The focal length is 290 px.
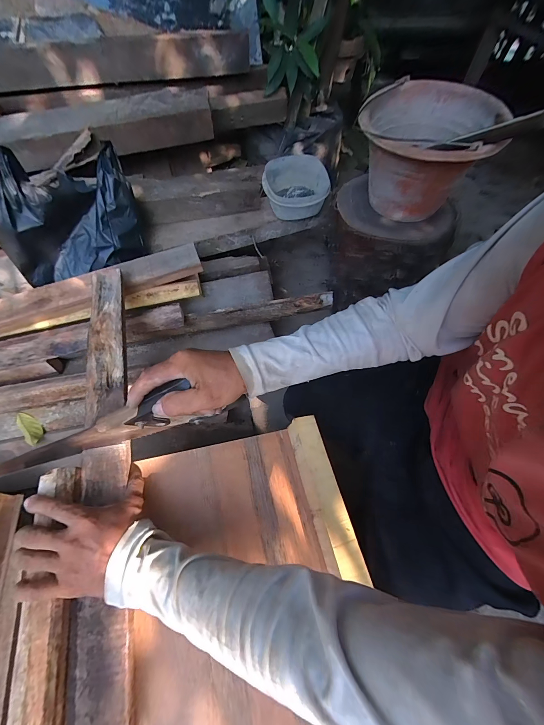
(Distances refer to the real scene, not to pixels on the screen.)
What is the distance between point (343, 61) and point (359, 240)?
90.5 centimetres

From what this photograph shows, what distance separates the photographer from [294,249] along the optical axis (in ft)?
3.61

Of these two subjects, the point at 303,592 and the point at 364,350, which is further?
the point at 364,350

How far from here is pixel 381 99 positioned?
548mm

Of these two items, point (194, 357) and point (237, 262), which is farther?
point (237, 262)

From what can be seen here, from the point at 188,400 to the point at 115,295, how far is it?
1.339 ft

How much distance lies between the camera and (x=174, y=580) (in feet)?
1.01

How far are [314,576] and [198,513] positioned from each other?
0.23m

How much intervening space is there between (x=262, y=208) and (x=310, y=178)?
16.0 centimetres

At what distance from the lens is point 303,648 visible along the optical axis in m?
0.24

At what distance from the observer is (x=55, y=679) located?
0.30 meters

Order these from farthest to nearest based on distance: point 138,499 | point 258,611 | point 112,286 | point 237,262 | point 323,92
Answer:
point 323,92 → point 237,262 → point 112,286 → point 138,499 → point 258,611

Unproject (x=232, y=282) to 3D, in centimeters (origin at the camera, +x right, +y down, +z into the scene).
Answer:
(-10.7, -21.7, 78.0)

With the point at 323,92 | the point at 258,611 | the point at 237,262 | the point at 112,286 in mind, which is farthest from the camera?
the point at 323,92

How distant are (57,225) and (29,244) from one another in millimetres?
81

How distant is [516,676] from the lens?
6.09 inches

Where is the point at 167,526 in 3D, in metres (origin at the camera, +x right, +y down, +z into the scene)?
(-0.155, 0.244, 0.427)

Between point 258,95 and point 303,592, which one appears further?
point 258,95

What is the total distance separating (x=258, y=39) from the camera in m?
1.18

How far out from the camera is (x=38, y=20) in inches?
34.32

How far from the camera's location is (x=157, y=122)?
2.557ft

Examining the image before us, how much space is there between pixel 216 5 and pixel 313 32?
472mm

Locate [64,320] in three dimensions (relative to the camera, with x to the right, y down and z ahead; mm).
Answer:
(-494, -99, 682)
